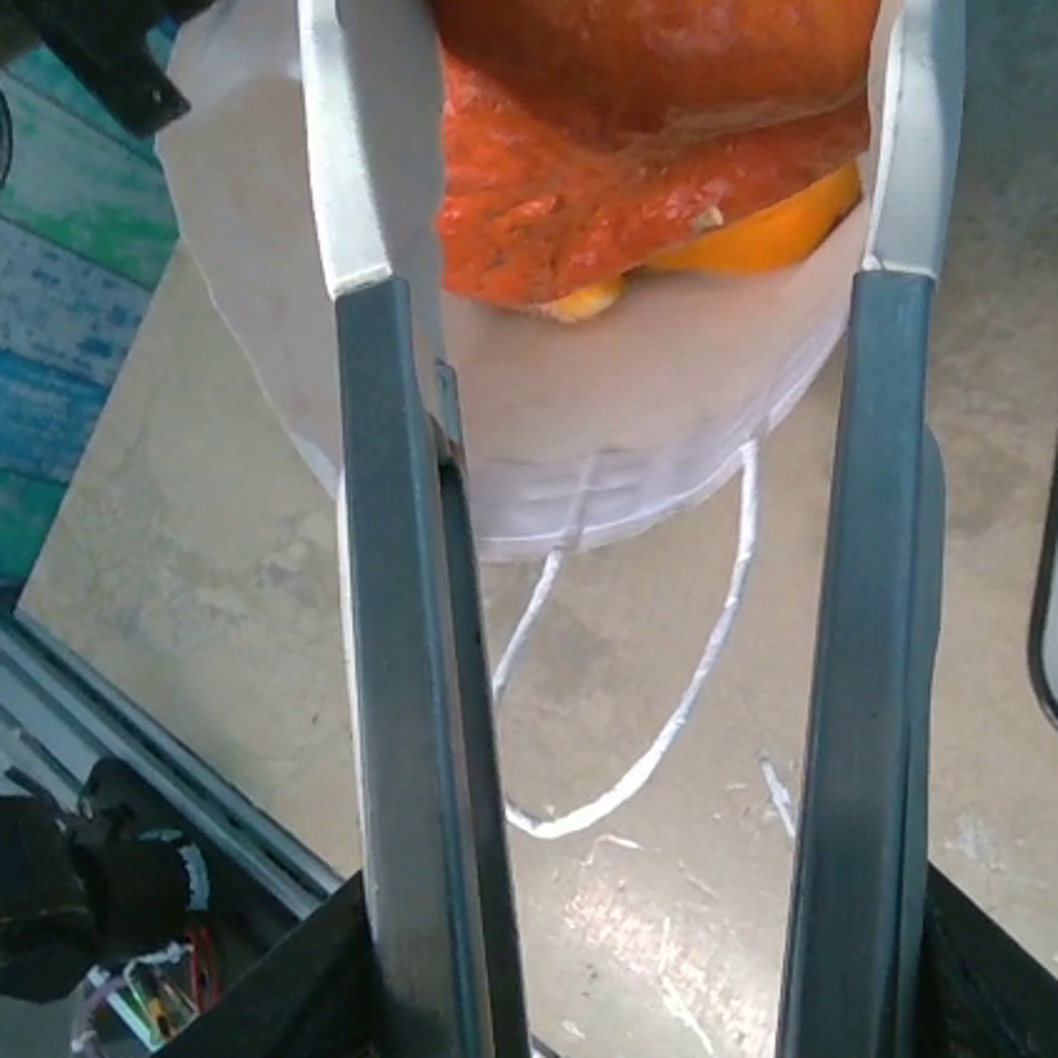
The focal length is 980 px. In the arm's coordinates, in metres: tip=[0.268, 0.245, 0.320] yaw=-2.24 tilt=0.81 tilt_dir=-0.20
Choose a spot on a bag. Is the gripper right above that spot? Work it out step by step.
Bag: at (581, 431)
Going straight down, the gripper lands at: (645, 898)
Gap right in the image ≈ -0.122 m
Gap up in the image ≈ 0.135 m
Image right, in the arm's axes = (cos(yaw), sin(yaw)) = (cos(-2.24), sin(-2.24)) = (-0.620, -0.784)
Image up, in the arm's axes = (-sin(yaw), cos(yaw)) = (0.784, -0.620)
Move = gap right × image right + gap up × image up = -0.122 × (-0.620, -0.784) + 0.135 × (0.784, -0.620) = (0.181, 0.012) m
Target = tip + move = (0.268, 0.245) + (0.181, 0.012) = (0.449, 0.257) m
Distance to move = √(0.181² + 0.012²) = 0.181 m
Lined up (within 0.02 m)? 0.181 ≥ 0.02, so no
